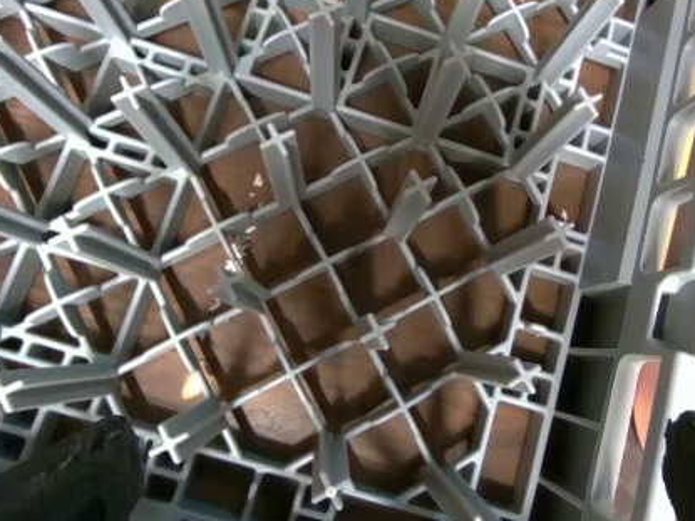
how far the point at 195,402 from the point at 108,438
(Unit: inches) 7.0 in
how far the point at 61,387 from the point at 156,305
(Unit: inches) 2.6 in
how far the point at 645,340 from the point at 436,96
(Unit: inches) 5.1 in
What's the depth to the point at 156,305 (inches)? 10.6 in
